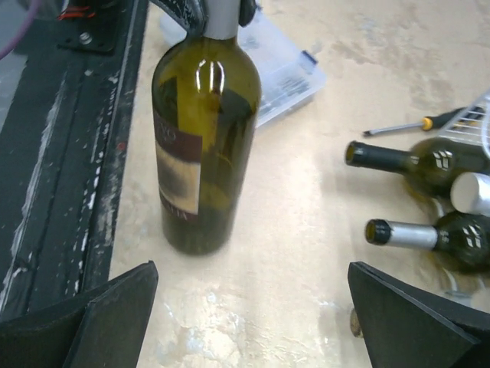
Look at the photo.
If the right half of the photo were blacked out, could you still see the wine bottle near <439, 157>?
A: yes B: no
Answer: B
Should a planner that only sees the left half of the picture be able to grasp the wine bottle near <439, 157>?
A: yes B: no
Answer: B
